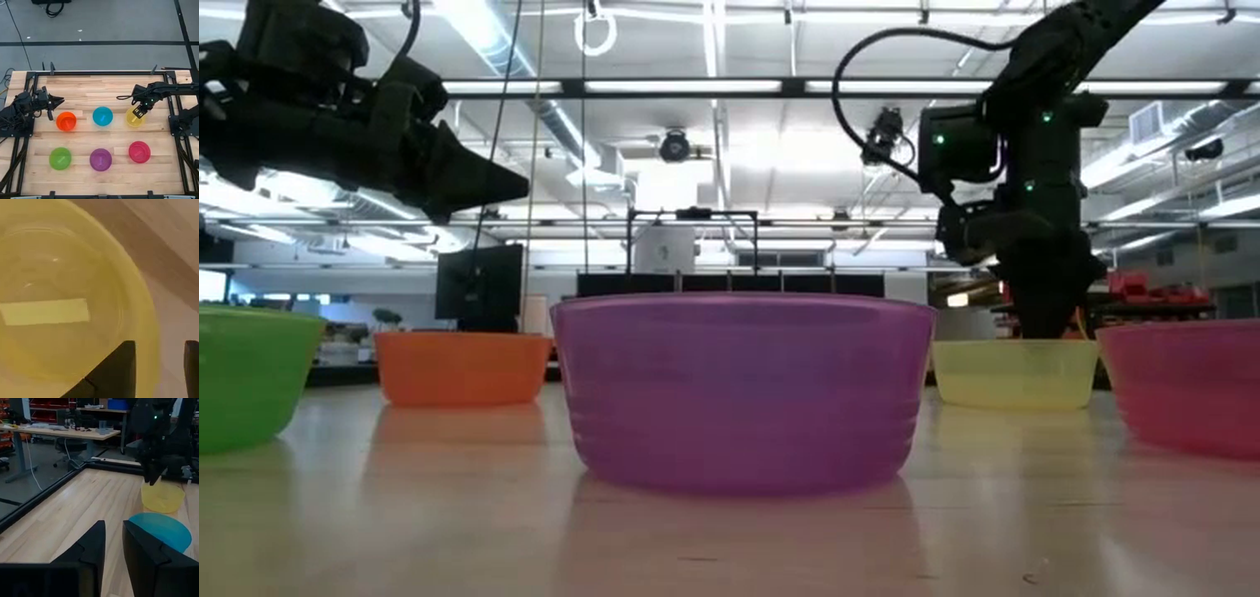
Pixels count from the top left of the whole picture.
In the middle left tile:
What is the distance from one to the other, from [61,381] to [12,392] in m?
0.031

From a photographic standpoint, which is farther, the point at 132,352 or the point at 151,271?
the point at 151,271

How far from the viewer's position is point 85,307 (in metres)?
0.152

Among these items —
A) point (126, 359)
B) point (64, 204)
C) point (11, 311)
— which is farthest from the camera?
point (11, 311)

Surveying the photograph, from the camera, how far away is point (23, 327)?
0.531ft

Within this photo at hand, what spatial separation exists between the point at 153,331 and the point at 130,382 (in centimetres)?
7.3

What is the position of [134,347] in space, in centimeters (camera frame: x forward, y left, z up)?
(9.9, -1.2, -1.7)

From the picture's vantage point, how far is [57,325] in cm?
15.8

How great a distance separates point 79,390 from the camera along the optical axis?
0.226 ft

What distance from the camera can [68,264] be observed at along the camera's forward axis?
0.484 ft

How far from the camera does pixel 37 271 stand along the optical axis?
5.96 inches

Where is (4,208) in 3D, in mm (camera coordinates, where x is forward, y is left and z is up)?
(145, 44, 42)

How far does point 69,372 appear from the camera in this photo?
16.5cm

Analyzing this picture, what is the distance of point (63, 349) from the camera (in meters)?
0.162

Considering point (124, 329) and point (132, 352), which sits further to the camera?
point (124, 329)

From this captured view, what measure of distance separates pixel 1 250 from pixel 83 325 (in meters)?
0.054

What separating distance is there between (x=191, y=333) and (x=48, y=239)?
8.3cm
